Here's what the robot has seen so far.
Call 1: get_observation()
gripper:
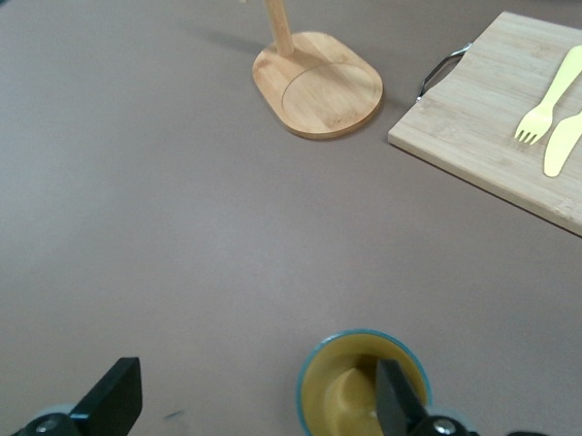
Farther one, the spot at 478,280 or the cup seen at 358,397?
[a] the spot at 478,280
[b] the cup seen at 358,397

[a]

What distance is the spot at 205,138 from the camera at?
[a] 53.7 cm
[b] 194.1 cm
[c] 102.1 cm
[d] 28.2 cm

[a]

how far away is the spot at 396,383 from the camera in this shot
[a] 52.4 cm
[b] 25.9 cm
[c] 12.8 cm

[c]

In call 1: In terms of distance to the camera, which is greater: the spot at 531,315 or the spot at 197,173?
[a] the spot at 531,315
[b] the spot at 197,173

[b]

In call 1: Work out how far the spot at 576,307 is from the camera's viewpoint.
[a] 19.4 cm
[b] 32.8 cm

[b]

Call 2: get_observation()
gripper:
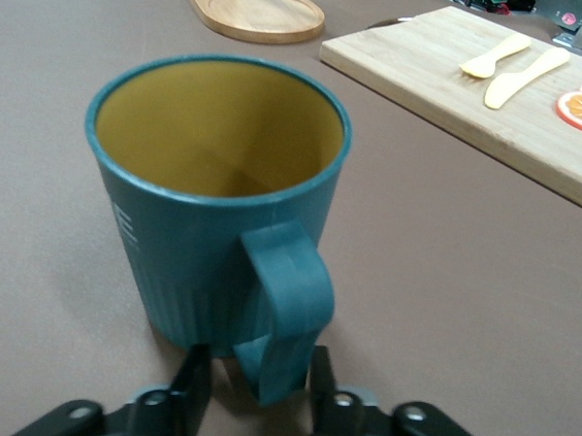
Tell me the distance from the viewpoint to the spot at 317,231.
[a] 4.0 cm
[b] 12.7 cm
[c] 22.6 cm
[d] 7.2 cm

[b]

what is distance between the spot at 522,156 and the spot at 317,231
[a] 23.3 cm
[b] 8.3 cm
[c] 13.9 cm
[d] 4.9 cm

[a]

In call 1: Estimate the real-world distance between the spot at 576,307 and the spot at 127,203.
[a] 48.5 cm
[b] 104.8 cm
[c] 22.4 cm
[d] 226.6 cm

[a]

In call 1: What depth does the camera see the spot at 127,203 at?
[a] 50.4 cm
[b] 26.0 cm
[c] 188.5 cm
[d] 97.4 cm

[a]

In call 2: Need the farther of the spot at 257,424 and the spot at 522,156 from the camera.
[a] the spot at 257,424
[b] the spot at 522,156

[b]

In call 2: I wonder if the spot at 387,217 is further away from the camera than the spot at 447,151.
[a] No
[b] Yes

[a]

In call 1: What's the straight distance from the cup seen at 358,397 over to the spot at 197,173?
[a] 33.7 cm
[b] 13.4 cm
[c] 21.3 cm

[a]

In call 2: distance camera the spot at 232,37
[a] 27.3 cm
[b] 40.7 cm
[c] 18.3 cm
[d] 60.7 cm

[b]

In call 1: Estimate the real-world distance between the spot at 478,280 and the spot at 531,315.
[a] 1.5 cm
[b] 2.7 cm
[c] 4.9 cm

[c]

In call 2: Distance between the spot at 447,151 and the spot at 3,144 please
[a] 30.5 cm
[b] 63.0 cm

[a]

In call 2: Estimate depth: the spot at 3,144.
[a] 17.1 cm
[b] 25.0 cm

[b]

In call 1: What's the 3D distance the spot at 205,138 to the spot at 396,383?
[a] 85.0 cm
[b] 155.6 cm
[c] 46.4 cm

[c]

